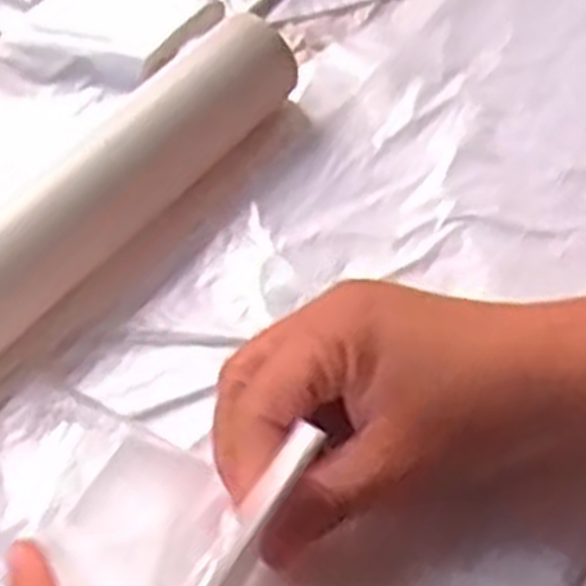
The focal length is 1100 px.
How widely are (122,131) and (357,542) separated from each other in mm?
178

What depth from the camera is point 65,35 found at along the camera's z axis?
460mm

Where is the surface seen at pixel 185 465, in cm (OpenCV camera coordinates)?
(-3.5, 5.6, 35.7)

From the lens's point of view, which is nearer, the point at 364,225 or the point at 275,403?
the point at 275,403

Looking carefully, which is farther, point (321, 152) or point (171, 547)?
point (321, 152)

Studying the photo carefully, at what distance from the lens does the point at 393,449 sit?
31.8 cm

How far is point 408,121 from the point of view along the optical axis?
0.438 m

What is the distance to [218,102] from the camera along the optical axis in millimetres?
422

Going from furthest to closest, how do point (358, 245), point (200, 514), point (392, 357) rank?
point (358, 245) → point (200, 514) → point (392, 357)

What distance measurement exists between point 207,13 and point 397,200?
123mm

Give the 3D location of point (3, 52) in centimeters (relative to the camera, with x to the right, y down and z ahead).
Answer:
(-12.1, -10.1, 45.9)

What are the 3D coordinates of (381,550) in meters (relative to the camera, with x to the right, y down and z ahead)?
(0.027, 0.079, 0.337)

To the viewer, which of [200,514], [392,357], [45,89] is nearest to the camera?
[392,357]

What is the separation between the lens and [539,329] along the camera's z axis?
1.040 feet

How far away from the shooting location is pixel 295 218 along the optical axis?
0.415 metres

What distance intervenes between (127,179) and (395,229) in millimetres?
103

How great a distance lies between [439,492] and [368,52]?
0.690ft

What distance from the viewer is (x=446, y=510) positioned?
0.331 m

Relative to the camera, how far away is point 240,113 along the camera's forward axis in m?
0.426

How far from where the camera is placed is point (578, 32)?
1.516ft

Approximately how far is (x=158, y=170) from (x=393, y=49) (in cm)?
11.9

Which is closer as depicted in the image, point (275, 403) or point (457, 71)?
point (275, 403)

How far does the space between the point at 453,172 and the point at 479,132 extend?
0.079ft
